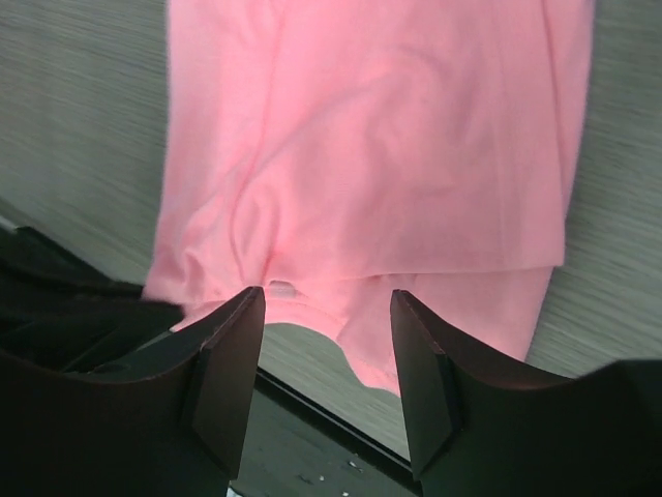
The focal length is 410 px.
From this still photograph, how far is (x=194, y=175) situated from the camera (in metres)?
0.262

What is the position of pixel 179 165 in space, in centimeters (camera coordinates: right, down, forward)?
(-10.1, -5.5, 26.6)

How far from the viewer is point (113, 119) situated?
289mm

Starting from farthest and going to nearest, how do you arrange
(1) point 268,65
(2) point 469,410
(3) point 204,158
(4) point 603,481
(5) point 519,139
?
(3) point 204,158
(1) point 268,65
(5) point 519,139
(2) point 469,410
(4) point 603,481

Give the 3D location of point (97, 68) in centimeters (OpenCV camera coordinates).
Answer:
(-16.6, -12.7, 28.3)

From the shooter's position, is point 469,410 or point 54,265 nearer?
point 469,410

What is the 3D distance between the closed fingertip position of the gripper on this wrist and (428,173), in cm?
8.0

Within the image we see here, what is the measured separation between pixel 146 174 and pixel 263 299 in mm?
194

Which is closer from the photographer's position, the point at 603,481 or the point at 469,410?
the point at 603,481

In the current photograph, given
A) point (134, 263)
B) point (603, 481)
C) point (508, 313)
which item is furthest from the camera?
point (134, 263)

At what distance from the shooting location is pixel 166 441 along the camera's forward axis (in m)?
0.063

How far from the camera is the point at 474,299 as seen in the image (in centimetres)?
19.2

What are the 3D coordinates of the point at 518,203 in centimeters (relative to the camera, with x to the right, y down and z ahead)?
(7.9, -1.9, 17.2)

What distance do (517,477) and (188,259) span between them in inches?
9.10

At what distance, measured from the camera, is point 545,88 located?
156mm

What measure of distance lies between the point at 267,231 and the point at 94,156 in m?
0.173

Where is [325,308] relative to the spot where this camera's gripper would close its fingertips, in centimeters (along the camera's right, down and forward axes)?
(-0.1, 1.7, 8.4)

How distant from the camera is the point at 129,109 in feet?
0.909

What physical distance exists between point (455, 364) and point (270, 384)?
0.730 ft

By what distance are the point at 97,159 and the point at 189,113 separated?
0.112 m

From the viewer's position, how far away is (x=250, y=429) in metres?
0.298

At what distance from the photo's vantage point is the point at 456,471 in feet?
0.242

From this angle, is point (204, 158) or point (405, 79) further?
point (204, 158)

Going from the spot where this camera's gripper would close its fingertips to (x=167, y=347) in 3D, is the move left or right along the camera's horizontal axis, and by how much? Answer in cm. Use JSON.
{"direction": "left", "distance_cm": 3.3}

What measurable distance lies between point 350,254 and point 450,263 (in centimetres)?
5.4

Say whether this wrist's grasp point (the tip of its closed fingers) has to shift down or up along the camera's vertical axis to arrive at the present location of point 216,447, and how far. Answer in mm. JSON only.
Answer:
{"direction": "down", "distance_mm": 25}

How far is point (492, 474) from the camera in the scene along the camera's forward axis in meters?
0.061
